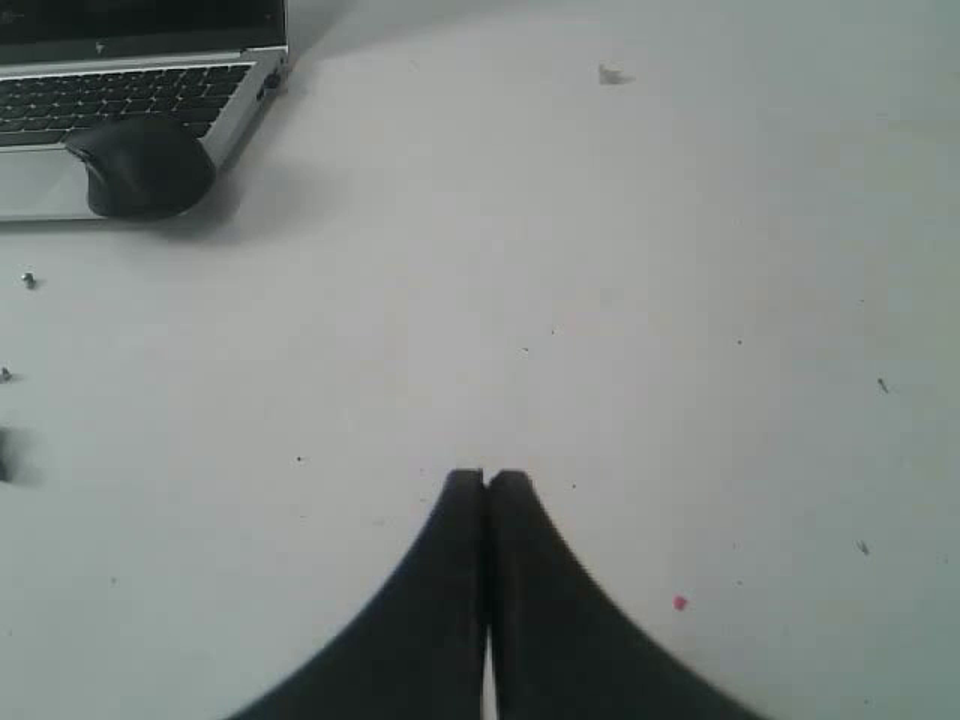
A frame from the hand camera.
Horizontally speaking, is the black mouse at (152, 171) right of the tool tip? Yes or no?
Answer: no
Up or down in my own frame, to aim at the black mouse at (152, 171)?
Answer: up
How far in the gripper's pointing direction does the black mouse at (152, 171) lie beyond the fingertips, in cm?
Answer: about 29.0 centimetres
